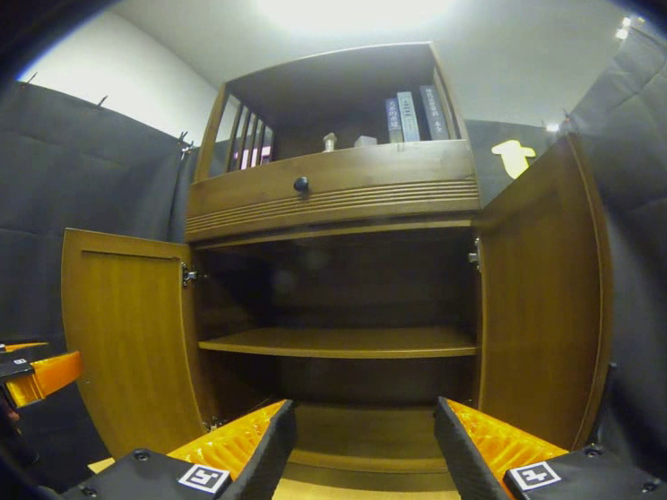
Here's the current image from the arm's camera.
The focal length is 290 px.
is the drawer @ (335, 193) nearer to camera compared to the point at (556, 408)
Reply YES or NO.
NO
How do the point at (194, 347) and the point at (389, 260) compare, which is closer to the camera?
Going with the point at (194, 347).
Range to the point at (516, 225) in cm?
23.1cm or so.
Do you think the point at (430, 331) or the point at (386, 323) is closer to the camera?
The point at (430, 331) is the nearer one.
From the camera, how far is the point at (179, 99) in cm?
It's about 143.6cm away.
